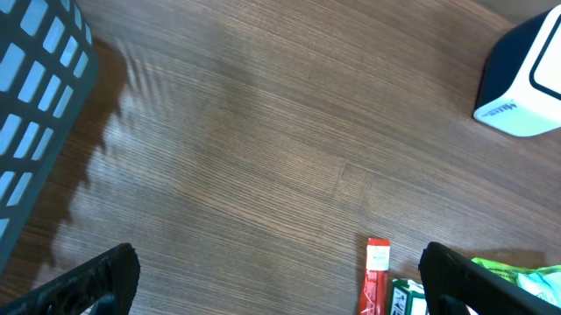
**In the wrist view, how should the gripper be shifted to sit in line with the red stick pack @ (377,276)?**
10.5 cm to the right, 17.8 cm down

**Along the gripper's forward direction, how far do the fingertips have left to the red stick pack @ (377,276)?**
approximately 14.9 cm

**If the end effector should aim straight at the scanner @ (526,79), what in-plane move is needed?**
26.3 cm to the right, 1.6 cm up

**depth of the scanner @ (526,79)**
approximately 30.1 cm

